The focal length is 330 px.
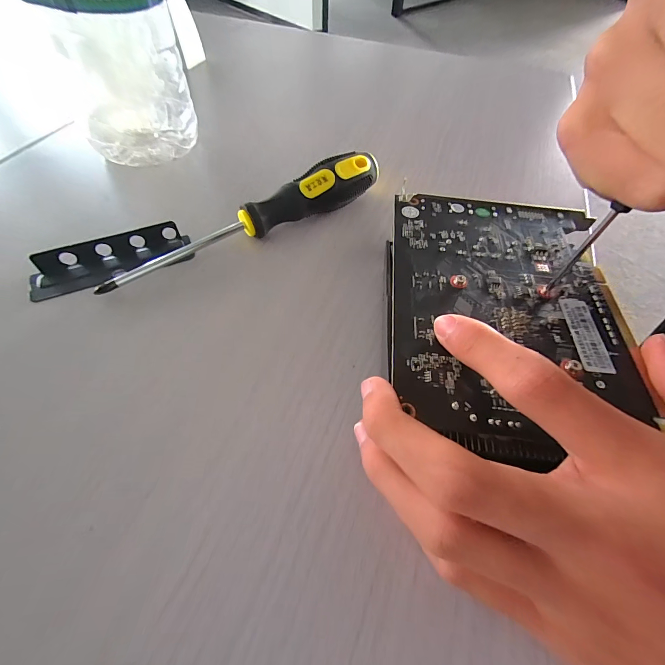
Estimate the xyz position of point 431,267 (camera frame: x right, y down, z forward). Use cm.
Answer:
(5.1, -3.4, 17.2)

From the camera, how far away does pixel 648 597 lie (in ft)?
0.29

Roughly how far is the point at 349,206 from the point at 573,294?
0.520 feet

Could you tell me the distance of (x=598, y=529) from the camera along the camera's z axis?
0.300 feet

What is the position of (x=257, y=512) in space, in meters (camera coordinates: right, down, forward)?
(-0.030, 0.072, 0.133)

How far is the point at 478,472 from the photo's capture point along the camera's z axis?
9.7 cm

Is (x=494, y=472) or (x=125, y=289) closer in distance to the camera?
(x=494, y=472)

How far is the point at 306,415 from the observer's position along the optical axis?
156mm

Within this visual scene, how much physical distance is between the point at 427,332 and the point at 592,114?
9.2 centimetres

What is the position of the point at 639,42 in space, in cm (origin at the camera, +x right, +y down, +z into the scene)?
(8.6, -8.1, 9.3)

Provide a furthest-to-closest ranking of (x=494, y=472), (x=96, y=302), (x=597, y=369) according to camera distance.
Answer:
(x=96, y=302)
(x=597, y=369)
(x=494, y=472)

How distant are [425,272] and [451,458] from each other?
97 millimetres

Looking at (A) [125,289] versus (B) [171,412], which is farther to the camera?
(A) [125,289]

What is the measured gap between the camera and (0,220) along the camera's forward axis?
0.911 ft

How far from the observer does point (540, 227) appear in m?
0.19

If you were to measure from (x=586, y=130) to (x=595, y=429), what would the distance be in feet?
0.32

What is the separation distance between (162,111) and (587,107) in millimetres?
342

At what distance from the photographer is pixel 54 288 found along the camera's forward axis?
0.20 m

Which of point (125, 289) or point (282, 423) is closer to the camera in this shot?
point (282, 423)

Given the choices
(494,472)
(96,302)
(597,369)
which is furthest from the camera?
(96,302)

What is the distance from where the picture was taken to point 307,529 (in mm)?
132

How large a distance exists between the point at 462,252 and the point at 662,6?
102 millimetres

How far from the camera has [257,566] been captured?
0.12m
